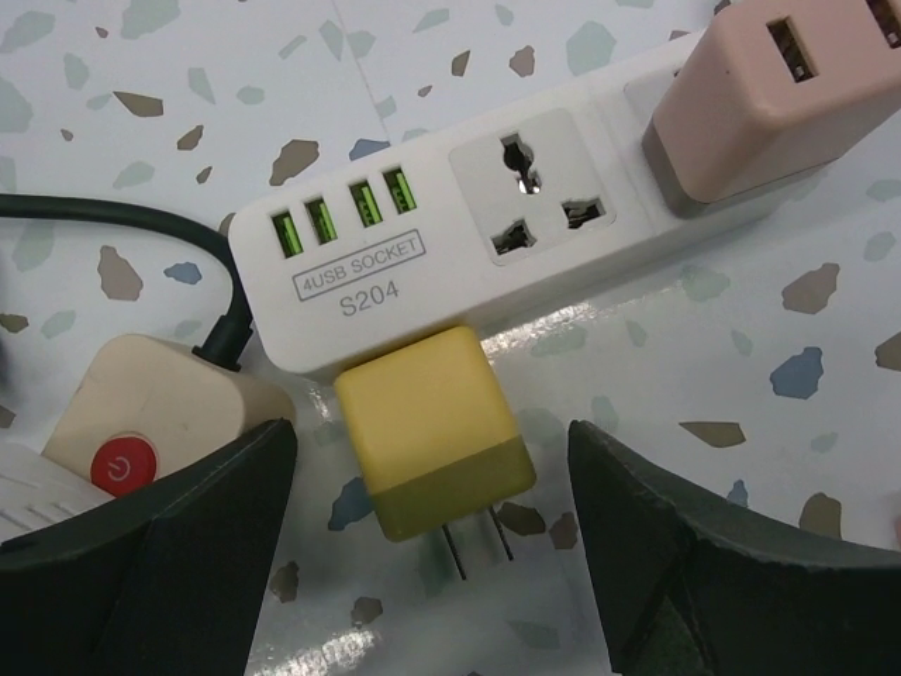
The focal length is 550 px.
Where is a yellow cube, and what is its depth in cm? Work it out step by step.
Position in the image: (442, 454)
Edge pixels: (399, 349), (464, 514)
Size in pixels = √((464 - 399)² + (514 - 349)²) = 177 px
Real size ≈ 4.4 cm
Distance from the camera = focal length × real size / size in pixels = 550 × 4.4 / 177 = 13.7 cm
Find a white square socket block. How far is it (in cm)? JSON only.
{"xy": [151, 409], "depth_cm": 13.5}
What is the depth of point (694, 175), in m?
0.119
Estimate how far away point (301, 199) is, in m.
0.141
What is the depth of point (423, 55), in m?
0.180
